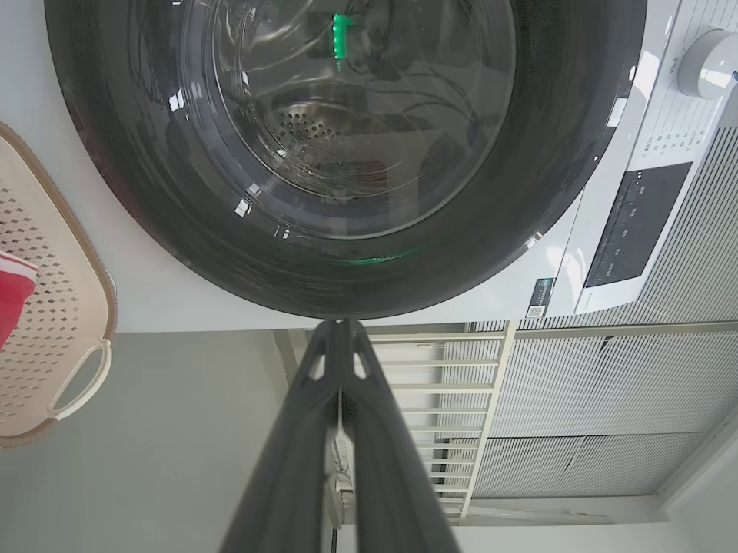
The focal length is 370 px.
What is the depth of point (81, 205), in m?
0.43
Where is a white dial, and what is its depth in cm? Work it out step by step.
Position in the image: (719, 54)
Edges: (706, 99), (723, 30)
Apparent size = √((723 - 706)² + (99 - 30)²) = 71 px
Real size ≈ 5.9 cm
Distance = focal length · real size / apparent size = 370 · 5.9 / 71 = 30.7 cm
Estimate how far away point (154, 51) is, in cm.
32.9
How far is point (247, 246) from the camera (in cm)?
43.9
